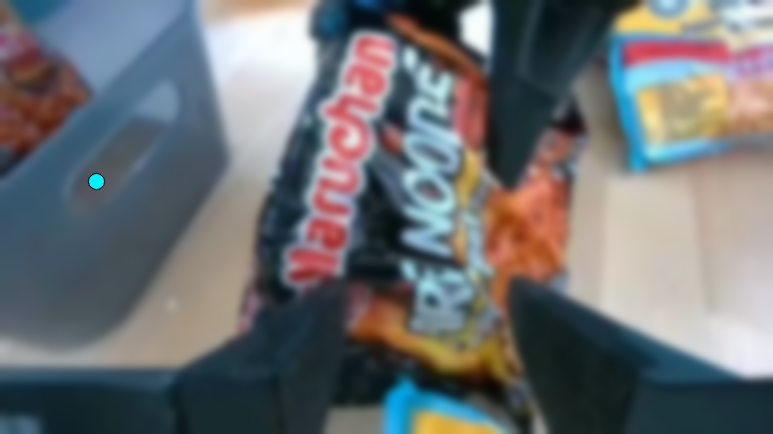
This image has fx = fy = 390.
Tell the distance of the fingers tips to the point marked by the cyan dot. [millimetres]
Approximately 108 millimeters.

